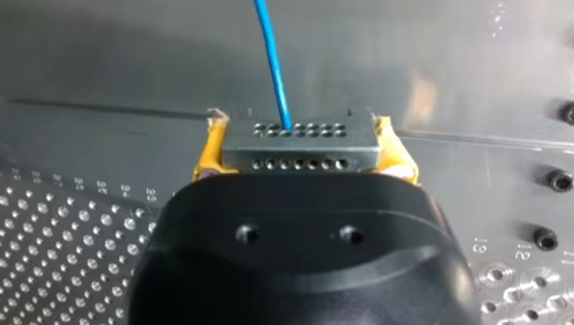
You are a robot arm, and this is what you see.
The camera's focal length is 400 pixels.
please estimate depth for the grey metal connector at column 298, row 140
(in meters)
0.124 meters
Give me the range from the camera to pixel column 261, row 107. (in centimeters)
22.4 centimeters
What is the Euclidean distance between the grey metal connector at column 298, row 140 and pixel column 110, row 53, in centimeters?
17.4 centimeters
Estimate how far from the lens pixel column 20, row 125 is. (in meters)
0.289 meters
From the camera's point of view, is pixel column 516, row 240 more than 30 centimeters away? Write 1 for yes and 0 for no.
0
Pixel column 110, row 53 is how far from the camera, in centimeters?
24.5 centimeters
